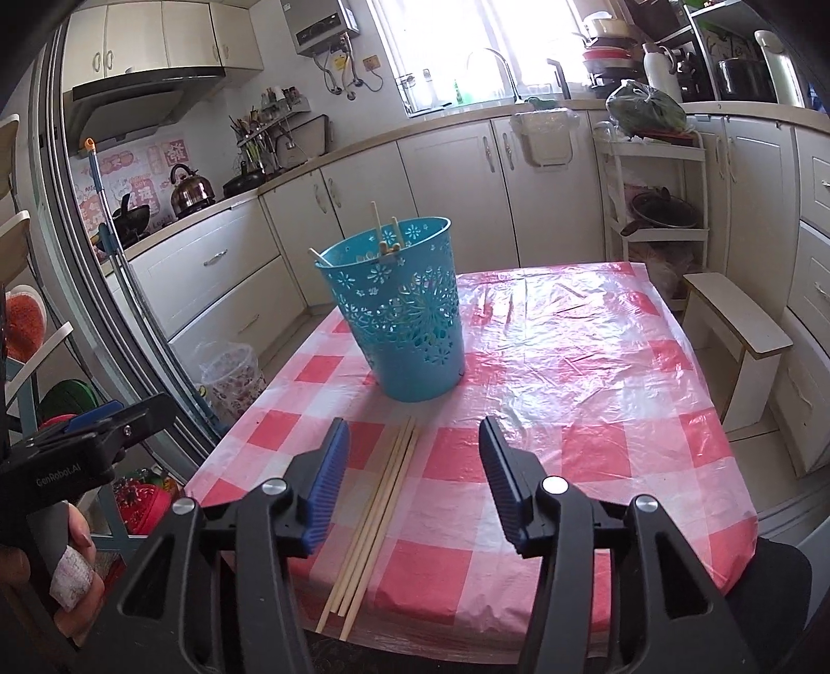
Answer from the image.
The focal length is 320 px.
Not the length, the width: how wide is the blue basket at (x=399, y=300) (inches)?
4.0 inches wide.
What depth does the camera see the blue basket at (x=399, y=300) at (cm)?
About 25.2 centimeters.
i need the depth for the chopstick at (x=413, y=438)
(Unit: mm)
Estimated at 280 millimeters.
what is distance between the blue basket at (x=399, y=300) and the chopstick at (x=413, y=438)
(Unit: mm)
About 123 millimeters apart.
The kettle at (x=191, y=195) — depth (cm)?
Roughly 114.5 centimeters.
